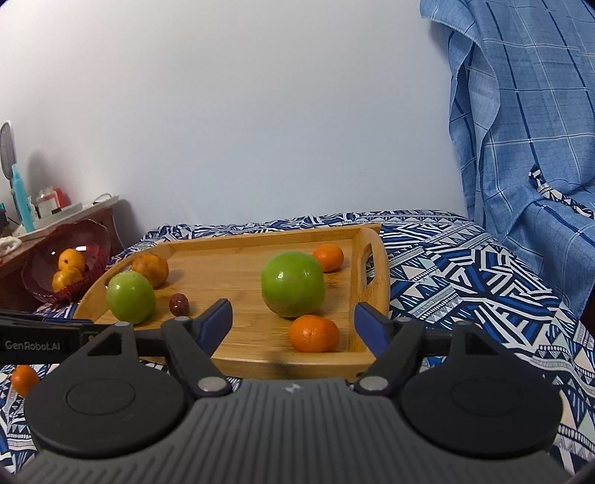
To make the centring error on the blue checked cloth at (498, 98) worse, should the camera be rotated right or left? Answer: Left.
The blue checked cloth at (498, 98) would linger in the frame longest under a pan in which direction, right or left? Answer: Right.
